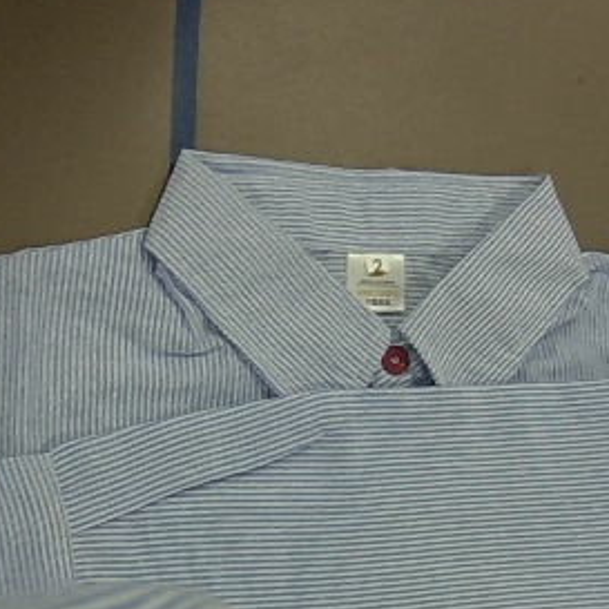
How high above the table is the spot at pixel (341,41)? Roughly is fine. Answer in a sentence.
Relative to the table, the height of the spot at pixel (341,41) is 0 mm.

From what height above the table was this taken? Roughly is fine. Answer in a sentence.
The lens's height over the table is 391 mm.

